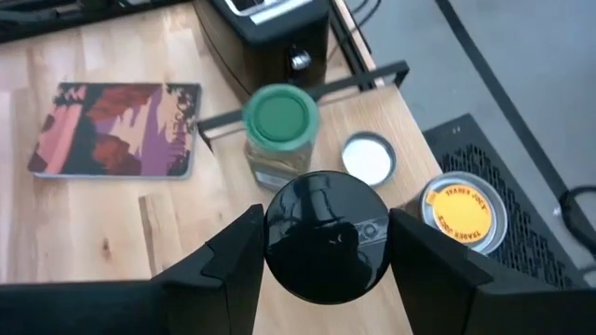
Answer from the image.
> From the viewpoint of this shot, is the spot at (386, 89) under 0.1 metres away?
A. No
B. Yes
A
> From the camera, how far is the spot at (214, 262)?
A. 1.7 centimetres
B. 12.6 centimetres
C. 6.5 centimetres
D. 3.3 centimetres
C
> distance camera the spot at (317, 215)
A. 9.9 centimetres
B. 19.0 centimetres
A
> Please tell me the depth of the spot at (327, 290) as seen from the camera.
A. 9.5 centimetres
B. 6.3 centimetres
A
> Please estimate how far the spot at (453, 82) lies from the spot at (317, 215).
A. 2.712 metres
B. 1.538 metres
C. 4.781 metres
B
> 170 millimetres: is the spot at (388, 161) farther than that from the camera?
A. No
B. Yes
B
